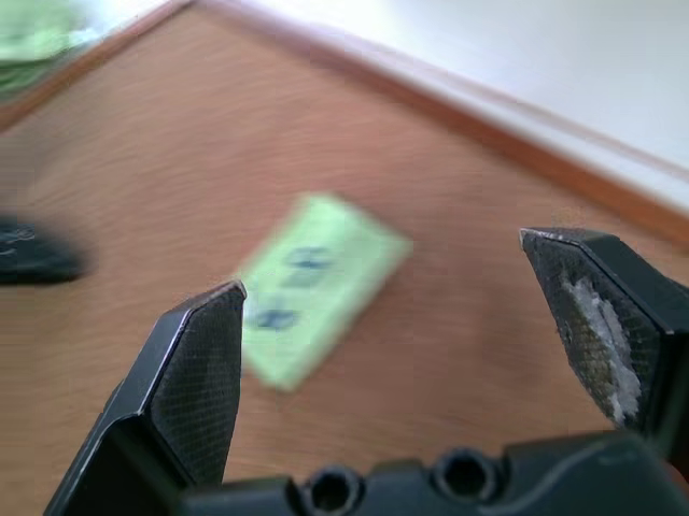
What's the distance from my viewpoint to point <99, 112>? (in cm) ~25.0 centimeters
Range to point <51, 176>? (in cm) ~22.9 centimeters
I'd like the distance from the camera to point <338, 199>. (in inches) ~8.0 inches
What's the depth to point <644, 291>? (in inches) ~2.5 inches
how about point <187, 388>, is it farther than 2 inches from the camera yes
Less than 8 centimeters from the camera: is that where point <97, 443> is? yes
